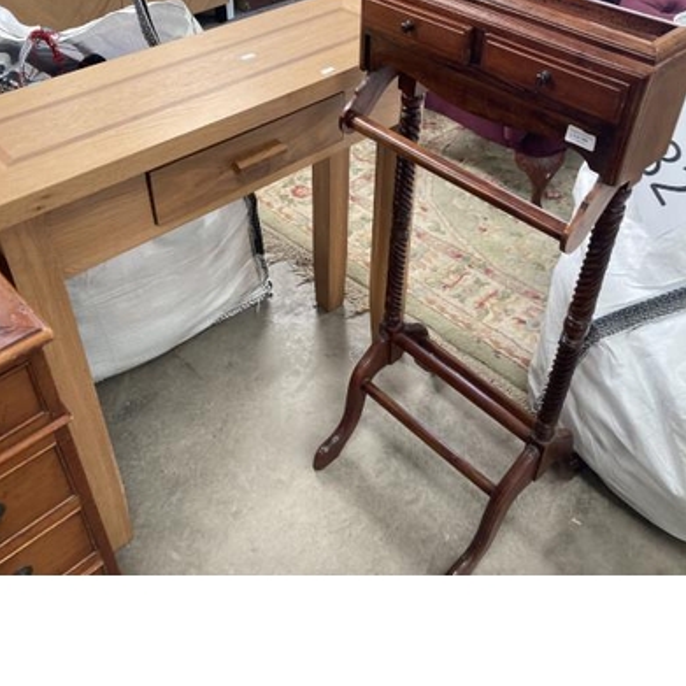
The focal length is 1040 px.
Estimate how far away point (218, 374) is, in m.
2.45
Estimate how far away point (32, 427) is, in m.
1.57
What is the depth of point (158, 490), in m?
2.19
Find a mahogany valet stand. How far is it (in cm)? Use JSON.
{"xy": [520, 90], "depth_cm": 160.0}
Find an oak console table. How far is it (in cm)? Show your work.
Pixel: (151, 169)
Edge pixels: (4, 258), (357, 32)
Size in the image = √((357 − 4)² + (258 − 32)²) = 419 px
True size ≈ 72.5 cm
Distance from the camera = focal length × true size ÷ size in the image = 1040 × 72.5 ÷ 419 = 180.0 cm
